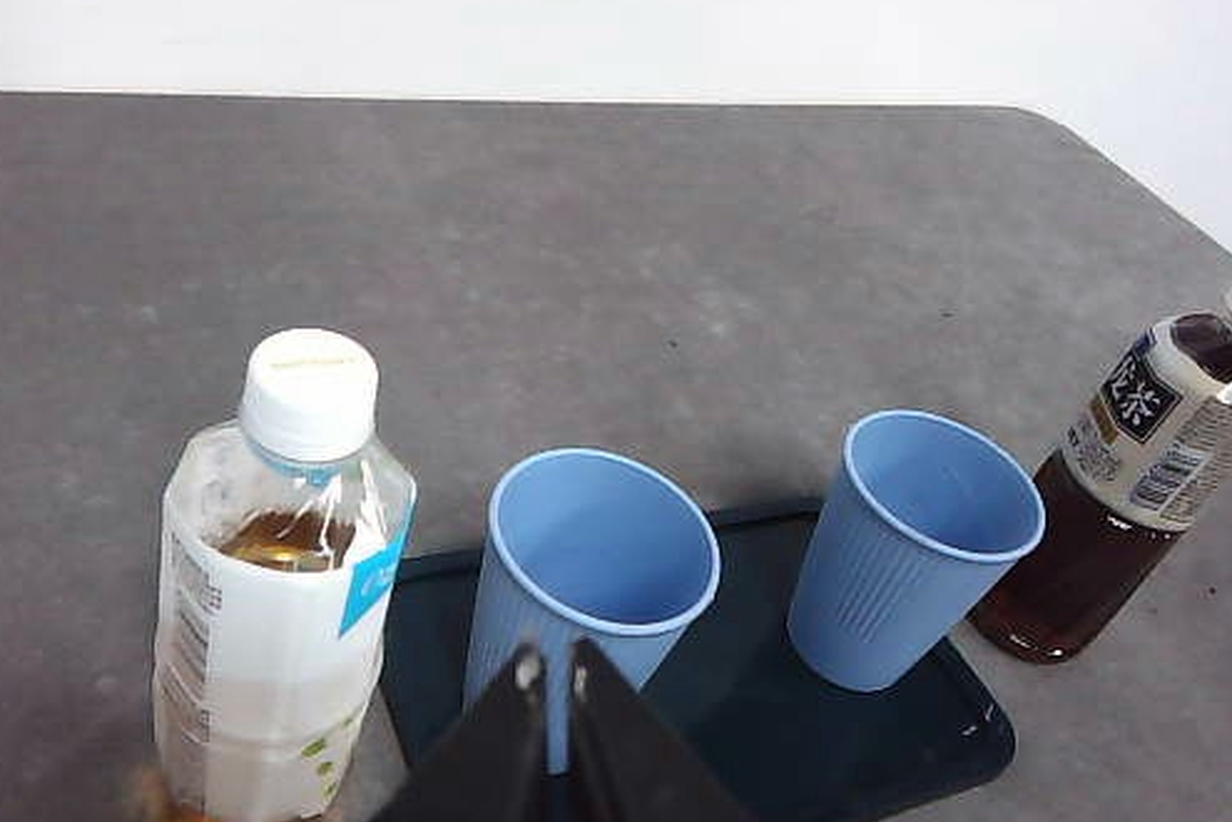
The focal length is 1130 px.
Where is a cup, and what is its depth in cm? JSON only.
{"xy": [924, 554], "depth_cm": 44.0}
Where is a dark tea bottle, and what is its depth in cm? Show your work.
Location: (1200, 389)
Opposite edges: (1086, 407), (1201, 506)
Size in the image = sqrt((1201 - 1086)^2 + (506 - 407)^2) = 152 px
Real size ≈ 6.3 cm
Distance = focal length * real size / size in the image = 1130 * 6.3 / 152 = 46.8 cm
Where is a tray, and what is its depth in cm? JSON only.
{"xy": [825, 758], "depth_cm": 48.1}
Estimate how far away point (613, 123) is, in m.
0.889
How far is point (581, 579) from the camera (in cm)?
44.2
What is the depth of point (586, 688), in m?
0.108
